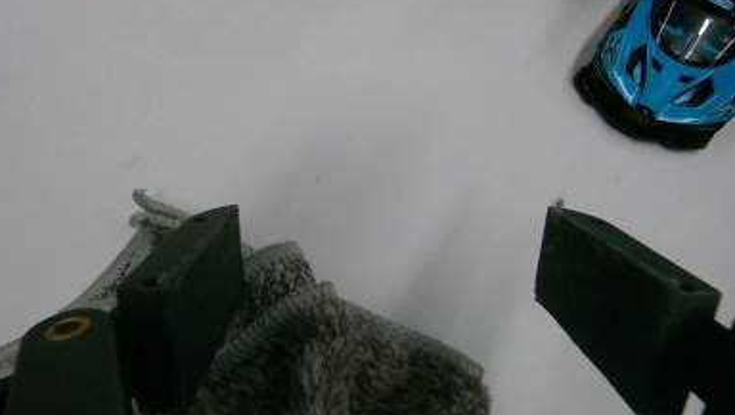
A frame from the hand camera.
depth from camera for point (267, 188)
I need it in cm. 18.0 cm.
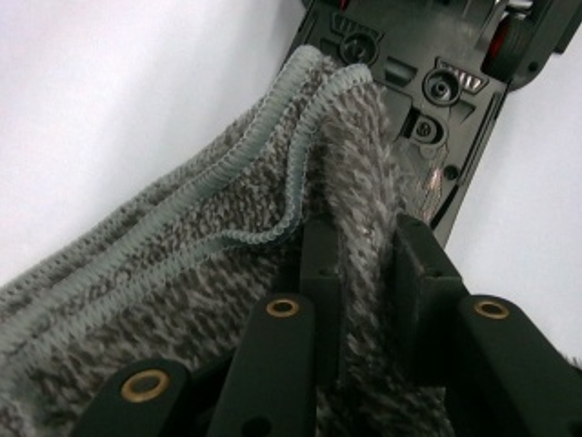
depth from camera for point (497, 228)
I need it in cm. 14.6 cm.
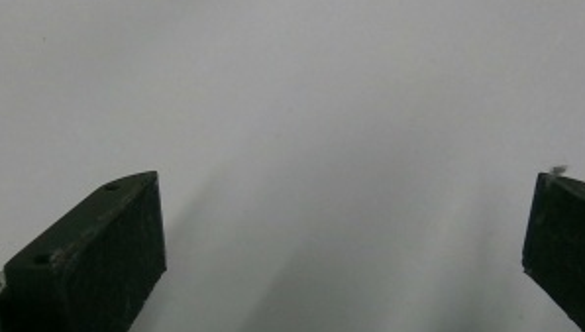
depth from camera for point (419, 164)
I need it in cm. 14.4 cm.
